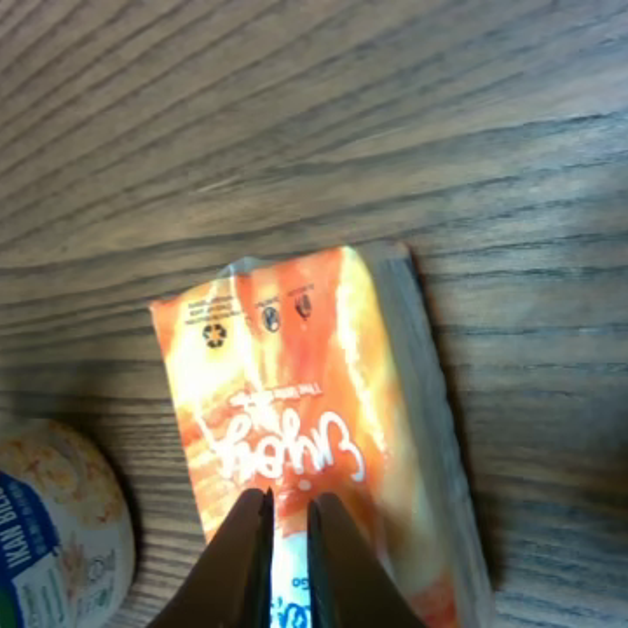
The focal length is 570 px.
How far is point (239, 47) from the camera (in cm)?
13.1
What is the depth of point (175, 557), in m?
0.16
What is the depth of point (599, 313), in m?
0.10
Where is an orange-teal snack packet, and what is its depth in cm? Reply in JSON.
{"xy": [306, 375], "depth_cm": 9.6}
